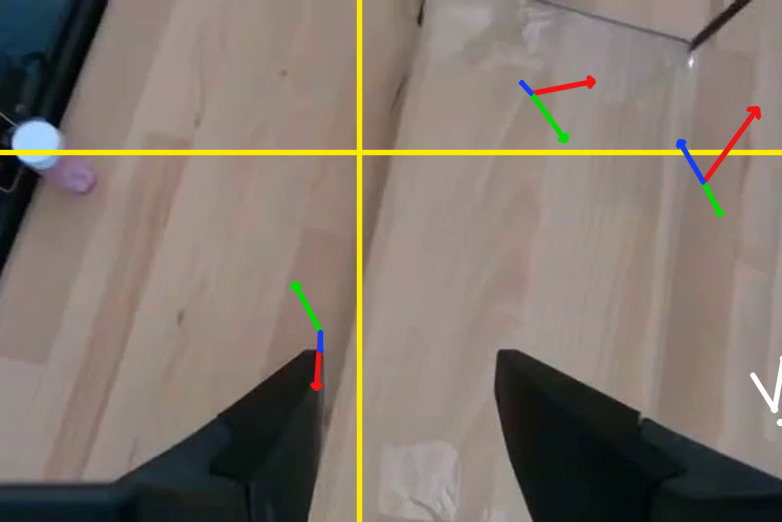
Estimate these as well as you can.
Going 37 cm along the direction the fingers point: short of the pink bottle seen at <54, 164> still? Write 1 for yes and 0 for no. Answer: 0
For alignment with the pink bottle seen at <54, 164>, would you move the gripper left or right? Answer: That's left.
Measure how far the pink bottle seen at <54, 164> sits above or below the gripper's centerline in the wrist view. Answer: 1.4 cm up.
